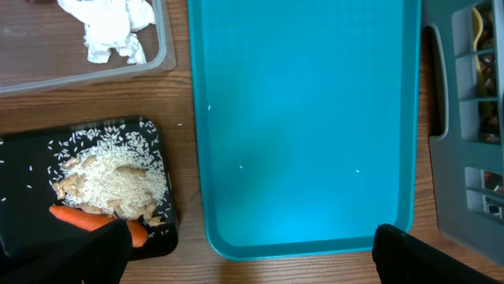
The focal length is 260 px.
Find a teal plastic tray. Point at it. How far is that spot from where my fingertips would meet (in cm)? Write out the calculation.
Where the fingertips would meet: at (250, 233), depth: about 9.5 cm
Teal plastic tray: at (305, 64), depth: about 34.7 cm
Ahead = object depth - fingertip depth = 34.7 - 9.5 = 25.2 cm
Right of the fingertips: about 7.2 cm
Down from the fingertips: about -14.0 cm
Distance = sqrt(ahead^2 + right^2 + down^2) = sqrt(25.2^2 + 7.2^2 + (-14.0)^2) = 29.7 cm
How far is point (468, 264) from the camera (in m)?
0.407
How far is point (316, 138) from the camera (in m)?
0.362
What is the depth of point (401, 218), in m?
0.379
